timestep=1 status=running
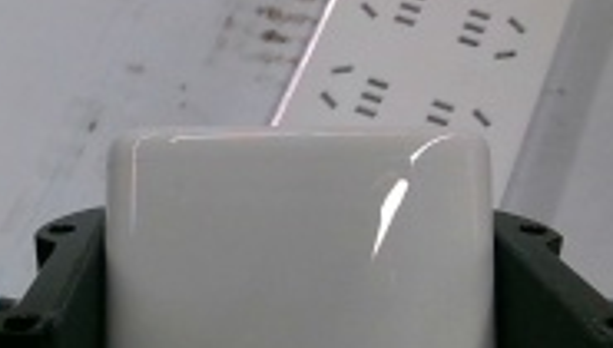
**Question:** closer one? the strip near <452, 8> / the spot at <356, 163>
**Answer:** Pretty sure it's the spot at <356, 163>.

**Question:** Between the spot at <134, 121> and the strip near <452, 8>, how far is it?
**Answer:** Approximately 13.4 centimeters.

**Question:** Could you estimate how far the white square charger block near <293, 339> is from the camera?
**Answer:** I'd estimate 8.7 centimeters.

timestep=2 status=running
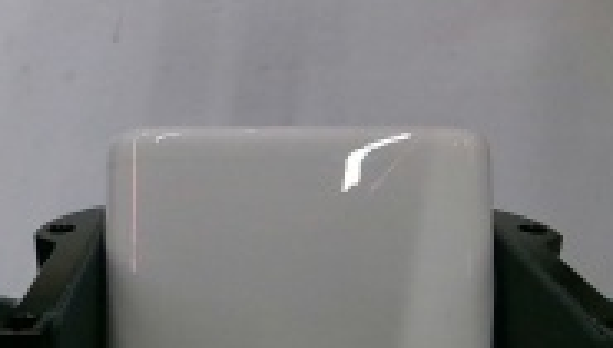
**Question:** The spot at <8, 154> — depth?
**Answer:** 29.7 centimeters, roughly.

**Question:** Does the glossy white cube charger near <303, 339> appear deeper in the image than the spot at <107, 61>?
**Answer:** No

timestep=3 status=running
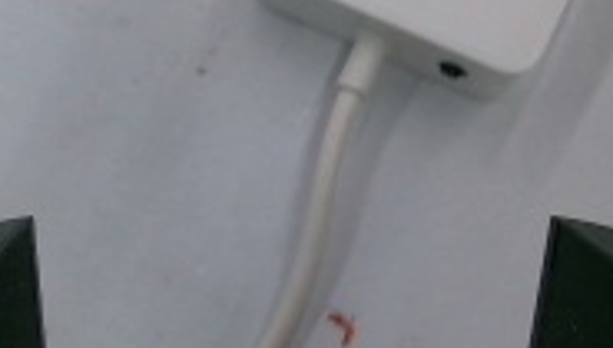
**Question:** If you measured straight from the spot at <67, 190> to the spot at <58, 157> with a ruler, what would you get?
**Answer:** Approximately 1.2 centimeters.

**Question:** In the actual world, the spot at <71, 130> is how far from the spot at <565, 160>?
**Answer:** 15.7 centimeters or so.

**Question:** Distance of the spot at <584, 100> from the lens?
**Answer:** Close to 23.6 centimeters.

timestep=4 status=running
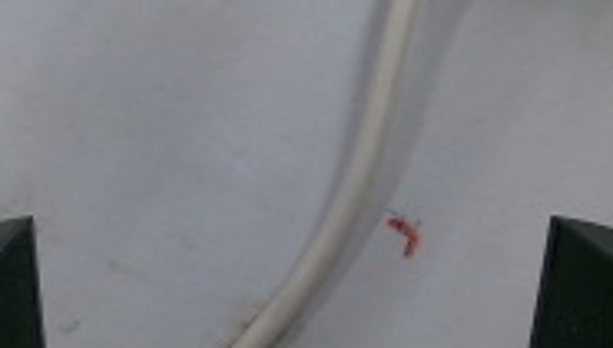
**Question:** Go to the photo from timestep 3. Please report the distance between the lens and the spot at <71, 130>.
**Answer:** About 23.3 centimeters from the camera.

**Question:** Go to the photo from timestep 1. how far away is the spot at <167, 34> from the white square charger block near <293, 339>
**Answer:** The distance is about 25.2 centimeters.

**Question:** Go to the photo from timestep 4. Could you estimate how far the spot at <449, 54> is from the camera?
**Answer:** It's about 20.3 centimeters away.

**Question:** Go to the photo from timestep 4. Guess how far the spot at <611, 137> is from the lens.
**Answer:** The depth is 20.2 centimeters.

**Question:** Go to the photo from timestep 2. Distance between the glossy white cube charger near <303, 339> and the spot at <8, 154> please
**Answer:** It's about 24.8 centimeters.

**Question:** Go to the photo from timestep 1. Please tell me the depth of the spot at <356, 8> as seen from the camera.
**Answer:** Approximately 29.1 centimeters.

